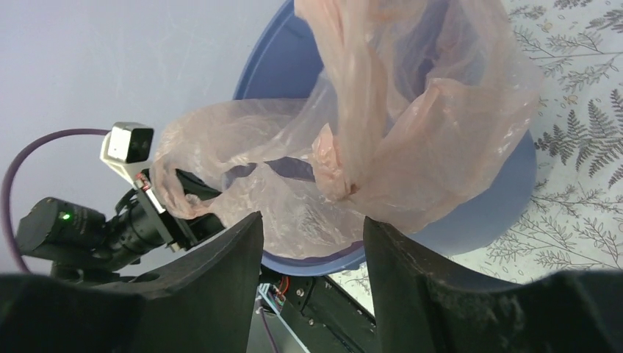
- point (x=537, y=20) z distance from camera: 39 cm.
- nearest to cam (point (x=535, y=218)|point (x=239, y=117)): Point (x=239, y=117).
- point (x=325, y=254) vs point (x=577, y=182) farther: Point (x=577, y=182).
